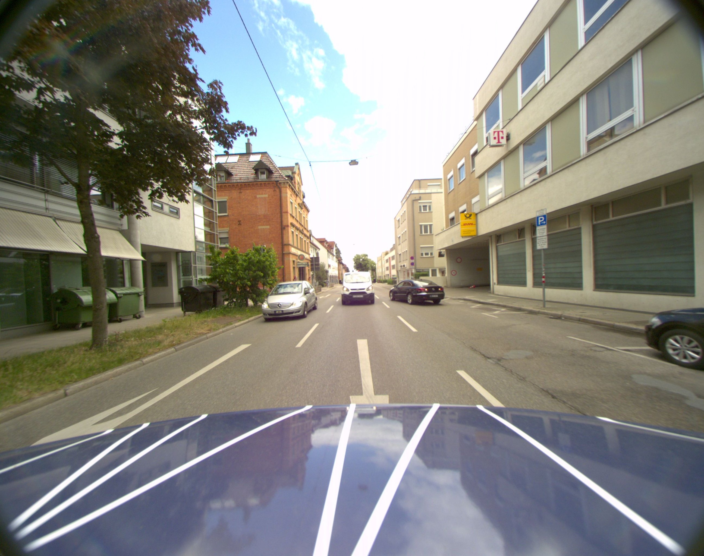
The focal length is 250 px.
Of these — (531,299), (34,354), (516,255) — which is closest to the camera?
(34,354)

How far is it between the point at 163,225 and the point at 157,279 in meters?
3.83

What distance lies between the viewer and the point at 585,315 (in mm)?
8789

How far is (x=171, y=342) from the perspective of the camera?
7135 mm

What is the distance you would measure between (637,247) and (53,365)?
15.7 m

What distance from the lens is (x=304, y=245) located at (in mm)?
31143

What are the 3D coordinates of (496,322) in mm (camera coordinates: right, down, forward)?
(5142, 1498, 8866)

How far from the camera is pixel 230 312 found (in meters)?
11.6

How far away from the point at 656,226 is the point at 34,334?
20.4m

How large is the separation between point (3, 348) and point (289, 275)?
18334mm

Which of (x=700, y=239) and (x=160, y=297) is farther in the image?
(x=160, y=297)

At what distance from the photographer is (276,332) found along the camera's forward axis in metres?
8.18

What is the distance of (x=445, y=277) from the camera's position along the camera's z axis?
25.9 m

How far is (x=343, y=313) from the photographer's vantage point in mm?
11757

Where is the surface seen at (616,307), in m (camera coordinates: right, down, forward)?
(9.60, 0.97, 9.01)

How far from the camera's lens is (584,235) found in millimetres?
10125

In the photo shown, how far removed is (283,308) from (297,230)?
19505 mm

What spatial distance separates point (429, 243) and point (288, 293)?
22.8 meters

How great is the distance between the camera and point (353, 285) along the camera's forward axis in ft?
49.6

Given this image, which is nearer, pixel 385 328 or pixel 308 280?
pixel 385 328

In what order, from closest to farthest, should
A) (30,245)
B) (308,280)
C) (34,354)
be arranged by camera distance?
(34,354), (30,245), (308,280)

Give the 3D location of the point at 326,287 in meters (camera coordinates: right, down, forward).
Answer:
(-4.97, 1.23, 45.21)

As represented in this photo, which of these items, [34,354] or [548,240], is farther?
[548,240]
